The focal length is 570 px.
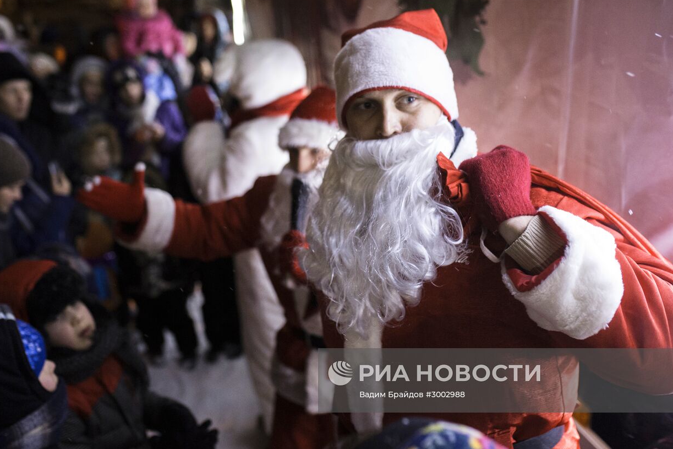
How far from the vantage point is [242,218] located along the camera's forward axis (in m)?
1.68

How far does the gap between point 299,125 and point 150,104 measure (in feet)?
5.83

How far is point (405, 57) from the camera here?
3.19 feet

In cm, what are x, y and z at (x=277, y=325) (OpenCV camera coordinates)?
(-24, 41, 228)

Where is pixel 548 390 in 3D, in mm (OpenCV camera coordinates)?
(347, 271, 945)

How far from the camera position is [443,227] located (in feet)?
3.00

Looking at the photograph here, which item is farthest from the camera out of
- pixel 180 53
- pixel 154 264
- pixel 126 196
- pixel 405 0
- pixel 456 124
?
pixel 180 53

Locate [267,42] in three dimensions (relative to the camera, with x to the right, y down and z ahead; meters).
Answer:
(-0.30, -0.79, 2.44)

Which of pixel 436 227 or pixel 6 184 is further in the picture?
pixel 6 184

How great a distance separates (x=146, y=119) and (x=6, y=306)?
2020 millimetres

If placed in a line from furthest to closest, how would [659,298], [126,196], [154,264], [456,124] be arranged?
[154,264], [126,196], [456,124], [659,298]

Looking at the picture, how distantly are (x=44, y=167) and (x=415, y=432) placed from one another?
2705 millimetres

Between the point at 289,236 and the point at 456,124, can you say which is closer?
the point at 456,124

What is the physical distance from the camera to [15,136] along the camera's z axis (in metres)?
2.61

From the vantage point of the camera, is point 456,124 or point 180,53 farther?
point 180,53

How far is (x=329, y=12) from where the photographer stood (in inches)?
76.8

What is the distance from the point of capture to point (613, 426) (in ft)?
3.60

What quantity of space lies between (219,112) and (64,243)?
994mm

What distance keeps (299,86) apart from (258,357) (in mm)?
1139

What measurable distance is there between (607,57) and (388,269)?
0.51 meters

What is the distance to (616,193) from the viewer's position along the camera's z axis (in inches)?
40.3

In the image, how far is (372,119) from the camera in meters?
0.99

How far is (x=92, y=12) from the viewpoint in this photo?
245 inches
